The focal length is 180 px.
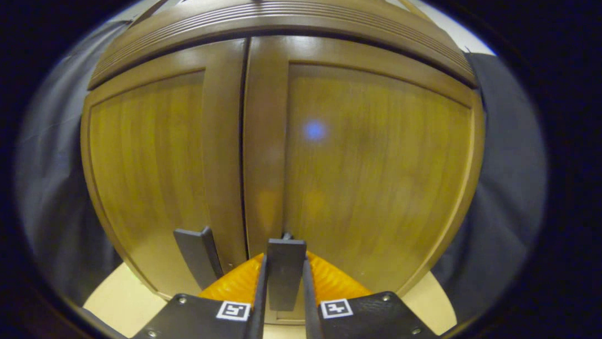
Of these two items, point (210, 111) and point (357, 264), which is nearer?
point (210, 111)

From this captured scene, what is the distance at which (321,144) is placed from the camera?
0.134m

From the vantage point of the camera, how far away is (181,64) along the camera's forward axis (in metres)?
0.098

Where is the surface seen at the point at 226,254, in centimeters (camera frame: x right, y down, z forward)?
(-7.6, 10.1, 15.4)

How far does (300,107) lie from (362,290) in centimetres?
14.6

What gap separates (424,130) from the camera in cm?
13.5

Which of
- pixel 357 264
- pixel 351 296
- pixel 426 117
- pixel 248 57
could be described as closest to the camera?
pixel 351 296

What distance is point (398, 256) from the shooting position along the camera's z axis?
0.604 feet

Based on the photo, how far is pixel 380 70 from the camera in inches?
4.49

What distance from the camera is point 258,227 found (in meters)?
0.147

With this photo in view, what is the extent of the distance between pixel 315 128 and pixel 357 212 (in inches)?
3.64

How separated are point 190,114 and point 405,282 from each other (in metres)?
0.404

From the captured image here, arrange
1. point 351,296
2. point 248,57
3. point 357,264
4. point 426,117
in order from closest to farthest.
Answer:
point 351,296 → point 248,57 → point 426,117 → point 357,264

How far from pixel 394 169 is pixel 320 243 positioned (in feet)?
0.355

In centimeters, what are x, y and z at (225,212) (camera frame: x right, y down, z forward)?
(-6.5, 4.2, 13.9)

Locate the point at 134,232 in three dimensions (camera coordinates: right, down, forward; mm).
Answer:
(-225, 94, 146)

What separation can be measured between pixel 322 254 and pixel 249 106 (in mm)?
174

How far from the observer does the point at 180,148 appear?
0.124m

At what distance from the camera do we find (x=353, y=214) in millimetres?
155

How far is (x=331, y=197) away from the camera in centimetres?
14.8

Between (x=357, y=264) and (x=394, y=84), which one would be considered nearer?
(x=394, y=84)

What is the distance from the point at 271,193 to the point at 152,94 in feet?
0.499

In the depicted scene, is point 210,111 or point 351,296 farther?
point 210,111
